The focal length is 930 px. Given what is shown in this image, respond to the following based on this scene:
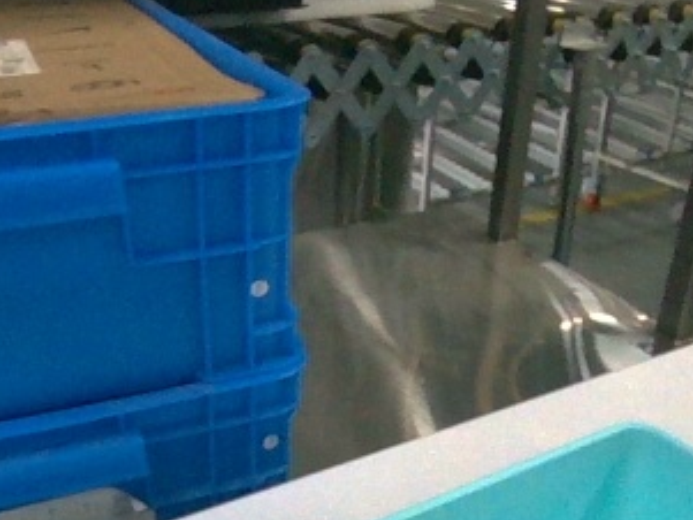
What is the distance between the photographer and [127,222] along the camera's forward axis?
18.91 inches

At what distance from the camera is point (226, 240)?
1.689ft

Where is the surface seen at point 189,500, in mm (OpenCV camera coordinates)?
(-96, 148, 559)

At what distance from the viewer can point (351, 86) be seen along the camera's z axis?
5.219 ft

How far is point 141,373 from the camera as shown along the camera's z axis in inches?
20.53

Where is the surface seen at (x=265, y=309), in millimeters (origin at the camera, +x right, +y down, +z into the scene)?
(-47, 30, 545)

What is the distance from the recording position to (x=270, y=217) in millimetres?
523

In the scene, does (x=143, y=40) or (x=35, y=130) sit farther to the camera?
(x=143, y=40)

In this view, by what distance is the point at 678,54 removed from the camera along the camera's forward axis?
204.3 cm

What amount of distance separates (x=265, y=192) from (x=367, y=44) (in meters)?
1.120

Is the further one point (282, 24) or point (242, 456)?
point (282, 24)

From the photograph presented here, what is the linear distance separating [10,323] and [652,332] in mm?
1002

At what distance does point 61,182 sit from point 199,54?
0.734ft

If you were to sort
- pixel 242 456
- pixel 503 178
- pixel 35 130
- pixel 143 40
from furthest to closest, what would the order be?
1. pixel 503 178
2. pixel 143 40
3. pixel 242 456
4. pixel 35 130

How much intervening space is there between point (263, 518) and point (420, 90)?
4.248 ft

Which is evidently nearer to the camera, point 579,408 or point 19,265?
point 19,265

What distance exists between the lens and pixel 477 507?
360 millimetres

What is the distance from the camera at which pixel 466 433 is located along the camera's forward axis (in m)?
0.582

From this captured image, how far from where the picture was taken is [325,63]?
5.072 ft

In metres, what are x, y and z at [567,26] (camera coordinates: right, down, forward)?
(0.414, -0.434, 1.847)

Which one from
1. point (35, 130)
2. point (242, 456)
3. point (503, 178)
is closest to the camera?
point (35, 130)

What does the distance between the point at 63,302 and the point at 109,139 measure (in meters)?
0.090

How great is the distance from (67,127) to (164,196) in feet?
0.201
